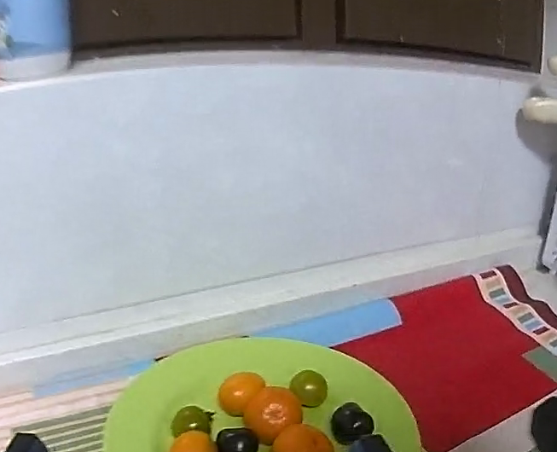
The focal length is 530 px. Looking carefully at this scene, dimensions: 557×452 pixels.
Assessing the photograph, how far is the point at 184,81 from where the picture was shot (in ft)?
1.202

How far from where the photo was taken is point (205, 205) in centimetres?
40.9

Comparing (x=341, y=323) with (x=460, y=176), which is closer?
(x=341, y=323)

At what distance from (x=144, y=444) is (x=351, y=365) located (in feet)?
0.578

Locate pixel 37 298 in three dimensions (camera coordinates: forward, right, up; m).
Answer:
(0.363, -0.182, -0.052)

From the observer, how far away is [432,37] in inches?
21.43

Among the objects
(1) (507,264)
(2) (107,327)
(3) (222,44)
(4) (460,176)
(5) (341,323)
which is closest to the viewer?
(2) (107,327)

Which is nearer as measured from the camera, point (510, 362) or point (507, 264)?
point (510, 362)

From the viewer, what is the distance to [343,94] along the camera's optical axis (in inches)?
17.11

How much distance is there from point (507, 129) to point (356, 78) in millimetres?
229

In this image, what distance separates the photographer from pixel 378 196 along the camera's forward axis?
49.3cm

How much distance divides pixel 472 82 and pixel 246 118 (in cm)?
25.8

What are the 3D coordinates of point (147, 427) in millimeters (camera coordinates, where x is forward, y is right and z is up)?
(335, -89, -139)

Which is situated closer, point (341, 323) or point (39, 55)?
point (39, 55)

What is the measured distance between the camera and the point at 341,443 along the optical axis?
341mm

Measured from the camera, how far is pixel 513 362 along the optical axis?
454mm

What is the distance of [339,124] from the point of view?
1.454 feet

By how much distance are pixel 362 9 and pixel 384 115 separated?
0.120 metres

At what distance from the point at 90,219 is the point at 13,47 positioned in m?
0.139

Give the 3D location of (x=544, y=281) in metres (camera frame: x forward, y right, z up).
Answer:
(0.621, 0.350, -0.060)

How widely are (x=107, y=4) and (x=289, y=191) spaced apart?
8.50 inches

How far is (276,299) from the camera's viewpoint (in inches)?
18.06

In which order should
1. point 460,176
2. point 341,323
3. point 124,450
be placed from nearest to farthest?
point 124,450 → point 341,323 → point 460,176
